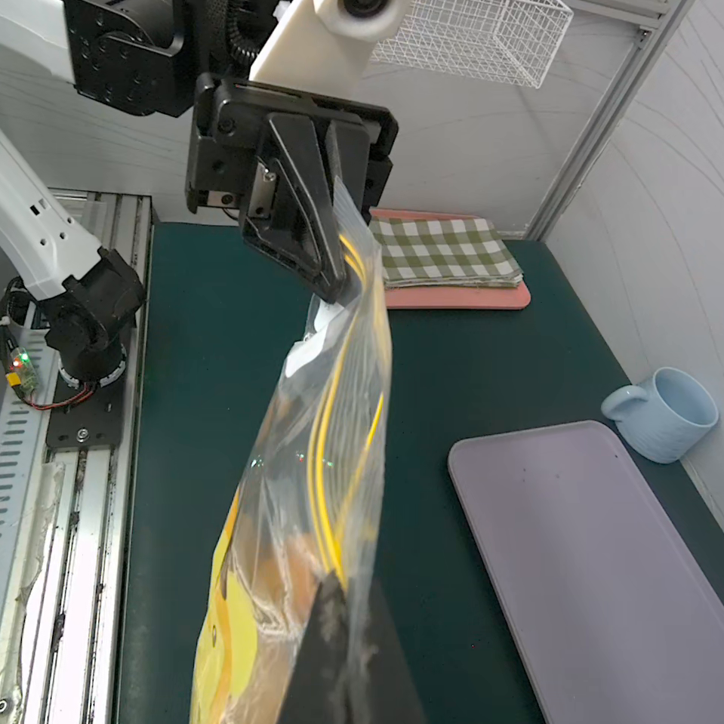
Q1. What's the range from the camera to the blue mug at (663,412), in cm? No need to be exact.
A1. ~67cm

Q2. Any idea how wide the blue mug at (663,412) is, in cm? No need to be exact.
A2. ~12cm

